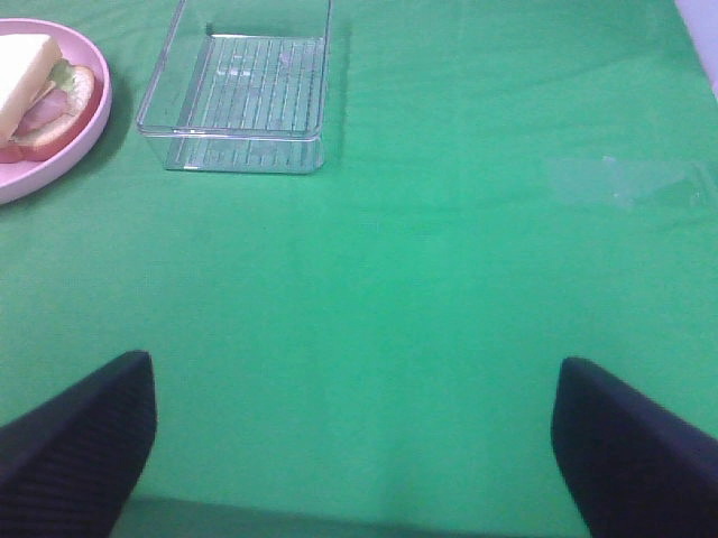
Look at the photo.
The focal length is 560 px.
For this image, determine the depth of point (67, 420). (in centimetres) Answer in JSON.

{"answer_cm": 8.5}

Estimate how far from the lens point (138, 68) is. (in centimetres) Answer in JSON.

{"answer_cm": 50.0}

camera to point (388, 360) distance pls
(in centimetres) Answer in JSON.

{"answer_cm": 34.4}

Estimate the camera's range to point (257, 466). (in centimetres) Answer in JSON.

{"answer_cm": 30.9}

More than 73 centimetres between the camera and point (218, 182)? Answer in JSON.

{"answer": false}

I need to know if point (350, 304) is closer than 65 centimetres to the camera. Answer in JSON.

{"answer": true}

